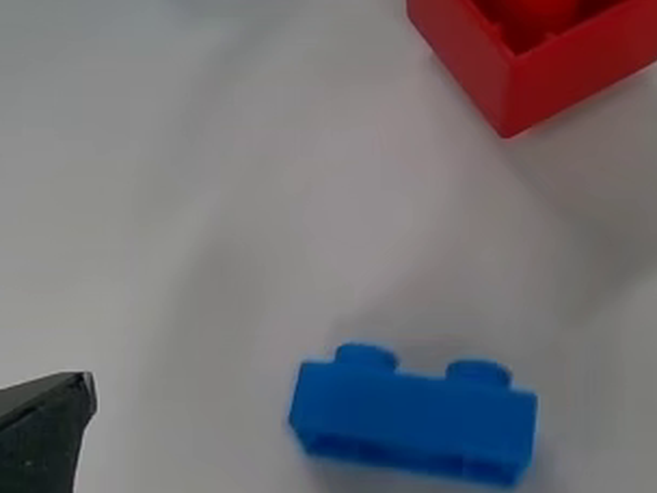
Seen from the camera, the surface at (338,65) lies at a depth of 0.16 metres.
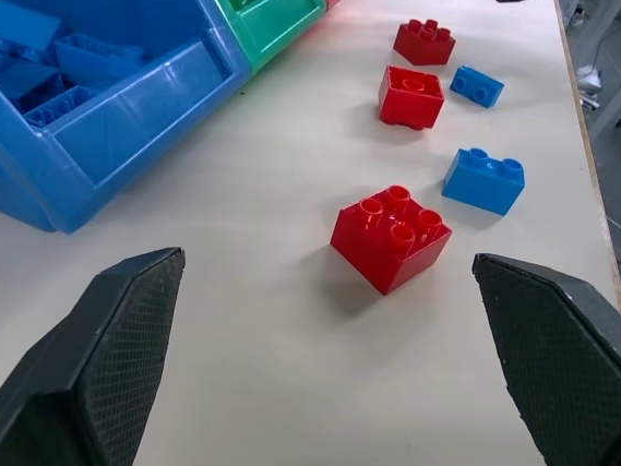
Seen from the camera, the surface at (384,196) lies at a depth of 0.17 metres.
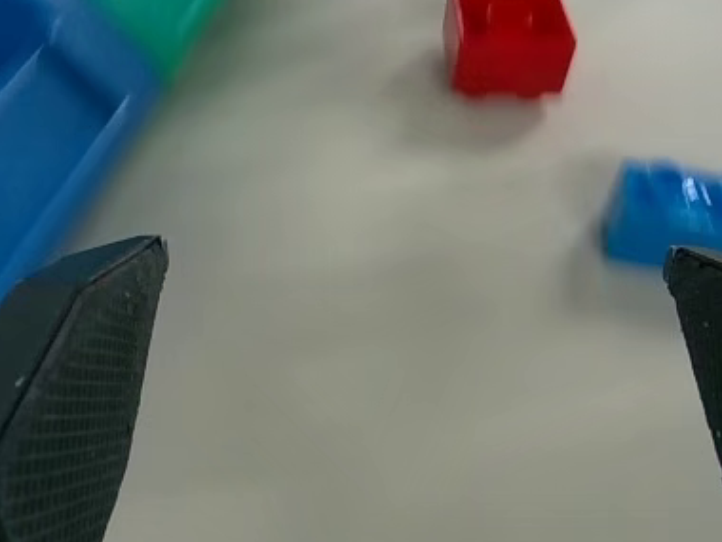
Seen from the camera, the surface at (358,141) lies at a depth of 0.20 metres.
